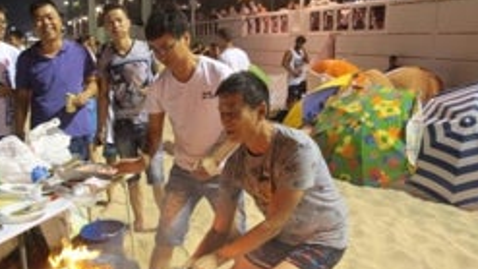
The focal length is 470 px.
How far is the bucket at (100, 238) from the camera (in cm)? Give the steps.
Endpoints: (78, 234), (125, 234)
Physical size ≈ 37.1 cm
Size in the image = 125 − 78 = 47 px
Depth = focal length × physical size ÷ size in the image = 470 × 37.1 ÷ 47 = 371.0 cm
